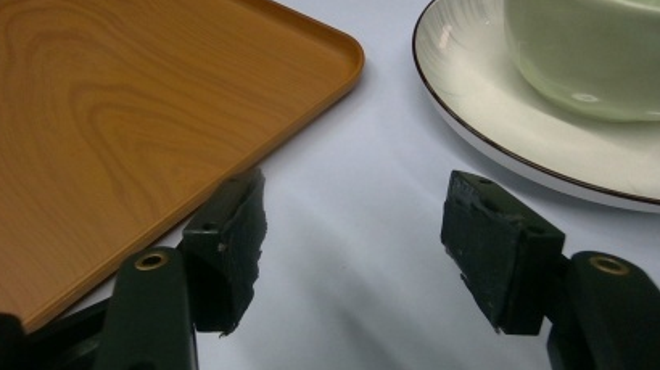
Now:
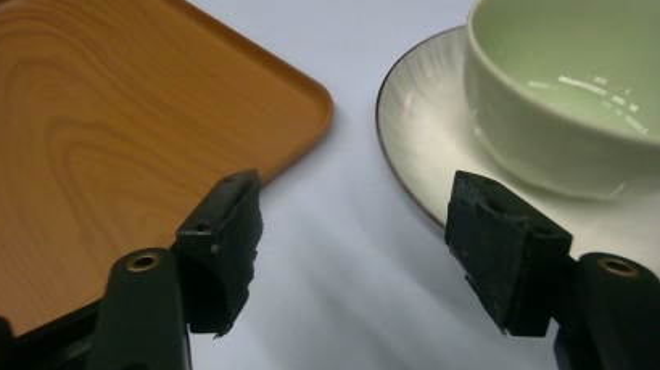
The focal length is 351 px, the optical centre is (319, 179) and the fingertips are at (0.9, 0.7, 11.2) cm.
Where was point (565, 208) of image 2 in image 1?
[619, 135]
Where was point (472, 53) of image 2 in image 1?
out of view
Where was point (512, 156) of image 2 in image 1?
[564, 84]
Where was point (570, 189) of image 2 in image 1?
[626, 111]
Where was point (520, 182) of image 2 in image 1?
[569, 114]
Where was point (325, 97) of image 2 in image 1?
[355, 47]
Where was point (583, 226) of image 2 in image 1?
[639, 152]
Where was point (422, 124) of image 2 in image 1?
[456, 67]
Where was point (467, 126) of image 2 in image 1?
[508, 63]
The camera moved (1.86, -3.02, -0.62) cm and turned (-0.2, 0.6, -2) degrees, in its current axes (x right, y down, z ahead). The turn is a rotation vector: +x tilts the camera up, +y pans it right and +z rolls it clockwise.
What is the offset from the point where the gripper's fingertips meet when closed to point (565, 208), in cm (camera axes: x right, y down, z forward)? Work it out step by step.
Same point in image 1: (619, 135)
Lens distortion: small
Corrected for the turn = (619, 135) rotated by (0.2, -0.6, 2) degrees = (614, 144)
Disparity in y = 144 - 208 = -64 px
Pixels from centre = 144 - 179 = -35 px
Depth = (focal length × move down - pixels from centre × move ahead) / disparity = (351 × (-3.02) - (-35) × (-0.62)) / (-64) = (-1060.02 - 21.7) / (-64) = -1081.72 / (-64) = 16.9 cm
Right of the camera ≈ 12.0 cm
Down from the camera ≈ 1.4 cm
From the fingertips = (right, down, depth) - fingertips = (12.0, 1.4, 16.9) - (0.9, 0.7, 11.2) = (11.1, 0.7, 5.7) cm
Between the fingers? no
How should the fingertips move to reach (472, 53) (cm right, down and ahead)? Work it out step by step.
Same point in image 1: out of view, so can't triangulate
Depth by eye ≈ 14.5 cm
Right of the camera = (x - centre x) × depth / focal length = (472 - 319) × 14.5 / 351 = 6.3 cm
Down from the camera = (y - centre y) × depth / focal length = (53 - 179) × 14.5 / 351 = -5.2 cm
From the fingertips = (right, down, depth) - fingertips = (6.3, -5.2, 14.5) - (0.9, 0.7, 11.2) = (5.4, -5.9, 3.3) cm
Between the fingers? no
